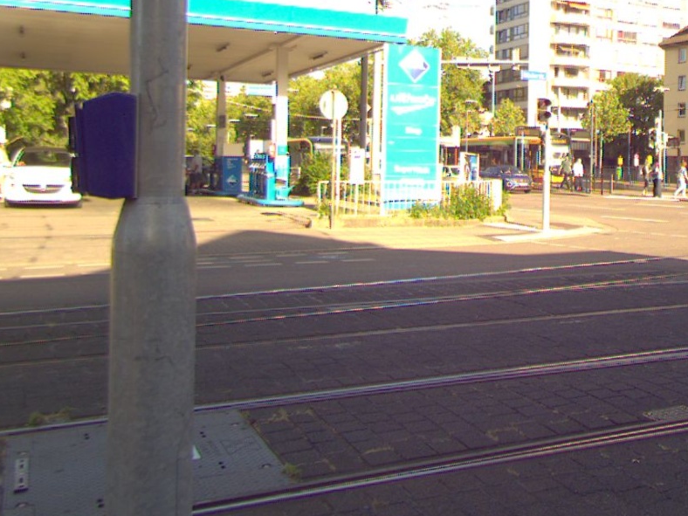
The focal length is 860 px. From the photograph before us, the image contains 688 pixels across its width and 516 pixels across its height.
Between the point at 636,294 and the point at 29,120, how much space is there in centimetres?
4497

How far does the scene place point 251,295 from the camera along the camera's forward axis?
348 inches

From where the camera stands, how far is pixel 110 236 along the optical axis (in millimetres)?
16038

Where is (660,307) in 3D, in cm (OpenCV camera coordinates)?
(293, 47, 772)

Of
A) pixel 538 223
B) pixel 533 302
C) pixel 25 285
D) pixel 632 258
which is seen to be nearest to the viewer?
pixel 533 302

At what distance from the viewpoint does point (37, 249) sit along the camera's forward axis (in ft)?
48.0

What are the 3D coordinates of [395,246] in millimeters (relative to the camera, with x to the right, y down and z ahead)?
(871, -183, 14549)

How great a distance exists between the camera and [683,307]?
7536 mm

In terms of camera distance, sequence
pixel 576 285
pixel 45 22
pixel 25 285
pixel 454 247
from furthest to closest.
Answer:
pixel 45 22 → pixel 454 247 → pixel 25 285 → pixel 576 285

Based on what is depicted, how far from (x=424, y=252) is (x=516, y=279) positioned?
136 inches

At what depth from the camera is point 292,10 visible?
75.2 ft

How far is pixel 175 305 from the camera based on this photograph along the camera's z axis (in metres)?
8.39

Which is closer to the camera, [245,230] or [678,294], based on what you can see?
[678,294]

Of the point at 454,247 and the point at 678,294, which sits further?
the point at 454,247

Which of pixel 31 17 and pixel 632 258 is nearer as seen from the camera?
pixel 632 258

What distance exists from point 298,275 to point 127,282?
5.94ft

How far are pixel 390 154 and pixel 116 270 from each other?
362 inches

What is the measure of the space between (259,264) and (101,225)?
6.61 m

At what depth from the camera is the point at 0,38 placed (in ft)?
96.2

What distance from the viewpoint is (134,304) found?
8.49 metres

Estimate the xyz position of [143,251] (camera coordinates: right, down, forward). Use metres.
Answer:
(-3.03, -0.13, 14.54)

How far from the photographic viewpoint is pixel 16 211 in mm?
19742

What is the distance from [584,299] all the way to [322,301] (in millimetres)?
2522
